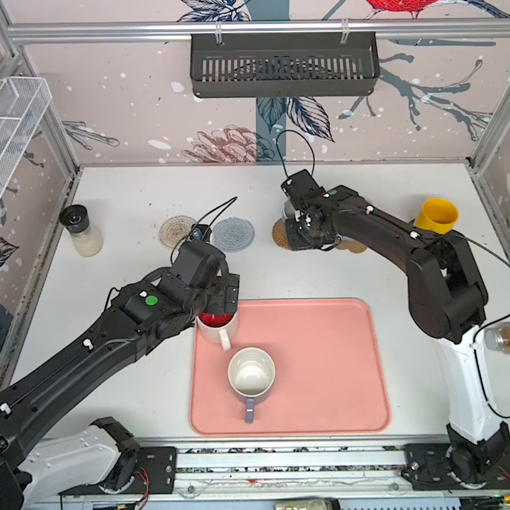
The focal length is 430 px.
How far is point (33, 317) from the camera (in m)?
0.945
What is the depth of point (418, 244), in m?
0.598
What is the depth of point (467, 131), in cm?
119.6
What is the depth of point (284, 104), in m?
1.142
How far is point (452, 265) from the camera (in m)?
0.605
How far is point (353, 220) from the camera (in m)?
0.685
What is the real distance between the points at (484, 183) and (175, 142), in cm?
90.7
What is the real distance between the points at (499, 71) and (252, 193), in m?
0.692
